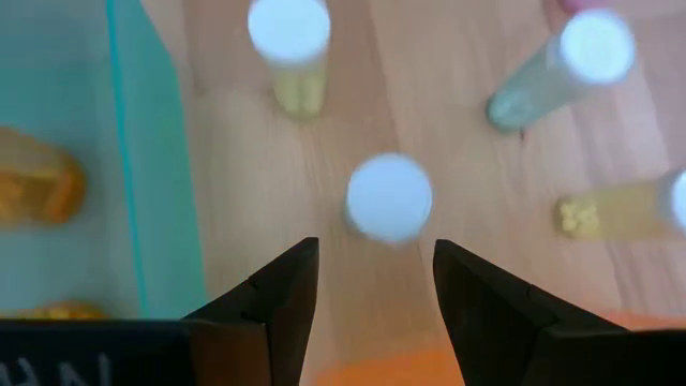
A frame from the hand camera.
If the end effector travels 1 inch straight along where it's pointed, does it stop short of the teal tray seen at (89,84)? yes
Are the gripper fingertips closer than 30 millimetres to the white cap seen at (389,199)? yes
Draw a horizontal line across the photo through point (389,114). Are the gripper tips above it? no
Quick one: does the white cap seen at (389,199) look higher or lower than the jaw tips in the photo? higher
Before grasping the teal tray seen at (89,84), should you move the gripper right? no
